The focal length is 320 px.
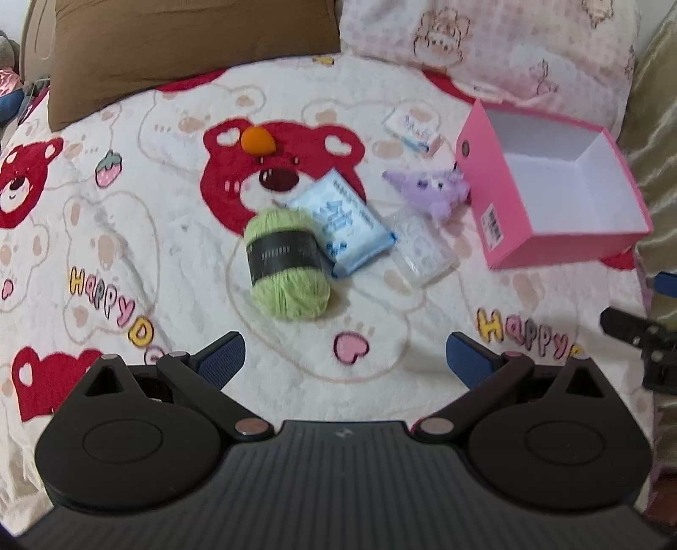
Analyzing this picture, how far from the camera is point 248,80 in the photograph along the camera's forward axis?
0.463 m

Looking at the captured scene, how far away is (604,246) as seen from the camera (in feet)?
1.085

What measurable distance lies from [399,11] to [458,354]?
0.554 m

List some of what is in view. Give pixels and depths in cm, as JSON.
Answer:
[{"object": "bear-print blanket", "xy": [169, 262], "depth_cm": 34.9}]

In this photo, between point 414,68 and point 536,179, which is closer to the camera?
point 536,179

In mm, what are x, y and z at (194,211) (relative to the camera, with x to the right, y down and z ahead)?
(-192, -65, 378)

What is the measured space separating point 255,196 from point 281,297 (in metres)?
0.166

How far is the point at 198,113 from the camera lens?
44.2 centimetres

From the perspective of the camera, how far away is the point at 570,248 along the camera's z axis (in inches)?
12.80

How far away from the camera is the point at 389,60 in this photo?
49.5 centimetres

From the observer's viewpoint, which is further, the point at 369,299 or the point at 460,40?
the point at 460,40

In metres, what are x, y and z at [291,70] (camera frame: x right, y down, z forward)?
(-0.088, -0.332, 0.474)

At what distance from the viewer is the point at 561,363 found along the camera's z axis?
1.093ft

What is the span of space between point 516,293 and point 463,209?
0.448ft

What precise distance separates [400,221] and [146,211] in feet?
1.113

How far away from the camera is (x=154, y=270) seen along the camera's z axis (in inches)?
13.48

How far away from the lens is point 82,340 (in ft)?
0.954

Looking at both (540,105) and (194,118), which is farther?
(540,105)
